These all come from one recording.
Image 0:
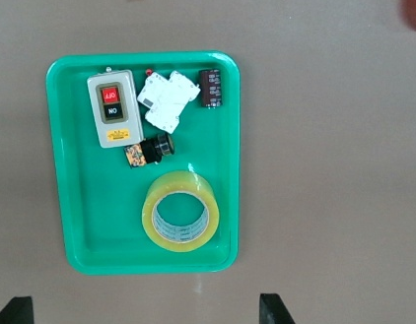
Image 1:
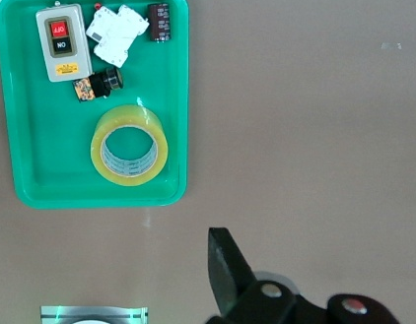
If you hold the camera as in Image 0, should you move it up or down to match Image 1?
down
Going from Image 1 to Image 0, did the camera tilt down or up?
up
